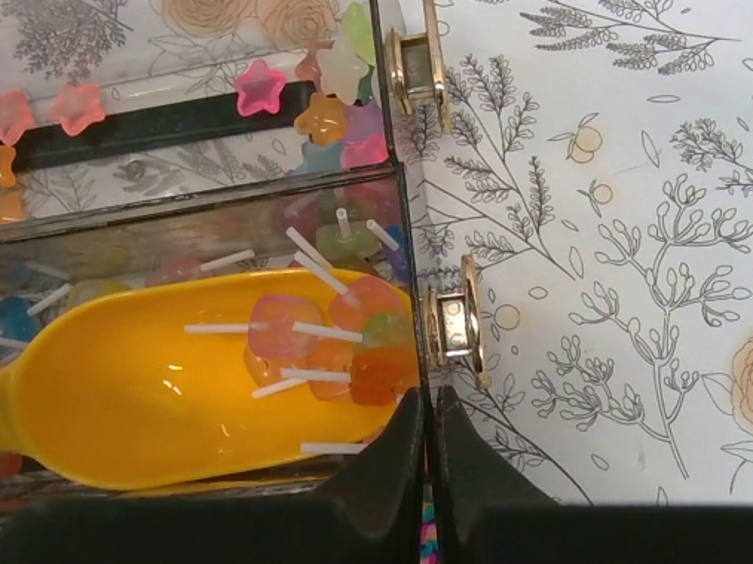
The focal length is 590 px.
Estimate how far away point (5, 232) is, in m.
0.195
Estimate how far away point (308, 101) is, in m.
0.212
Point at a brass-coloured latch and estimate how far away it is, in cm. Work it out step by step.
Pixel: (415, 58)
Opposite edges: (389, 70), (442, 62)
Span in pixels = √((442 - 389)² + (70 - 62)²) = 54 px
Real span ≈ 1.5 cm
Distance = focal length · real span / span in pixels = 590 · 1.5 / 54 = 16.4 cm
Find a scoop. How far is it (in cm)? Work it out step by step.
Pixel: (118, 399)
Opposite edges: (153, 289), (186, 480)
Span in pixels = √((186 - 153)² + (480 - 289)²) = 194 px
Real span ≈ 5.7 cm
Distance = focal length · real span / span in pixels = 590 · 5.7 / 194 = 17.3 cm
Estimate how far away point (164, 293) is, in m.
0.170
